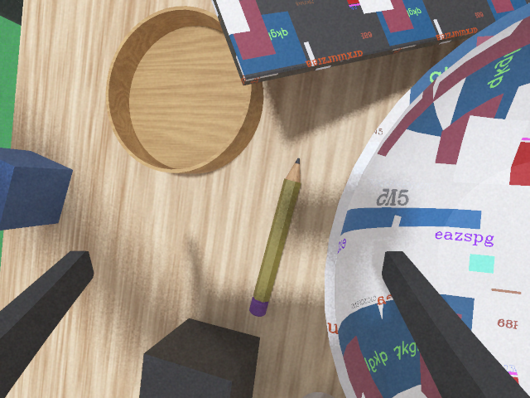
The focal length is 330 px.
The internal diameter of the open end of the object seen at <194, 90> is 90 millimeters.
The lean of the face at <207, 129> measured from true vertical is 90 degrees.
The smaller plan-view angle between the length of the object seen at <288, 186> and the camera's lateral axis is 75 degrees.
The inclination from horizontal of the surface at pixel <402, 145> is 61 degrees.
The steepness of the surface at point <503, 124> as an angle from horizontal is 41 degrees.
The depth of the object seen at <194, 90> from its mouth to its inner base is 19 millimeters.
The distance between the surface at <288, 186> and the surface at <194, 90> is 86 millimeters.
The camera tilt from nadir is 16 degrees.
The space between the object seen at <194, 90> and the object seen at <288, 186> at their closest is 32 millimeters.
